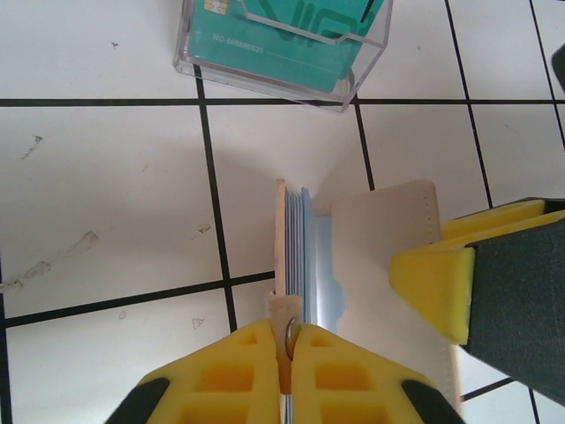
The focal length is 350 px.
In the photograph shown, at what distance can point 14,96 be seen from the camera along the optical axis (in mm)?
162

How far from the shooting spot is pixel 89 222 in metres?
0.165

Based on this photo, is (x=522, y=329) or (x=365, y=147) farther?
(x=365, y=147)

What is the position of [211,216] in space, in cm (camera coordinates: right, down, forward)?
(-3.7, 0.1, 18.5)

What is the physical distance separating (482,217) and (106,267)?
17.3cm

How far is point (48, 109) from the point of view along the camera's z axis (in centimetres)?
16.6

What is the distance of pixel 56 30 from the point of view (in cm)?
17.2

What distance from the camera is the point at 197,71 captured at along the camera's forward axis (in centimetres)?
19.1

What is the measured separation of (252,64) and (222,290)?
12.3 centimetres

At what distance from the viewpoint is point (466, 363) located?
228mm

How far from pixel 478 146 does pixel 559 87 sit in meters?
0.120

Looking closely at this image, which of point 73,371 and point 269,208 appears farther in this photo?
point 269,208

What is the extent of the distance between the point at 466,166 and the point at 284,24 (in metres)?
0.165

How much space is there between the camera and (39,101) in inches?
6.50

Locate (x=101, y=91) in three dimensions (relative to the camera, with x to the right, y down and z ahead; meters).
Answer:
(-0.091, -0.062, 0.175)

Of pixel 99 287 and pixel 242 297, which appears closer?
pixel 99 287

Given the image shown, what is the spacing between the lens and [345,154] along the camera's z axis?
0.716 ft

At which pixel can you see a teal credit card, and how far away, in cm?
[282,44], 18.3 cm
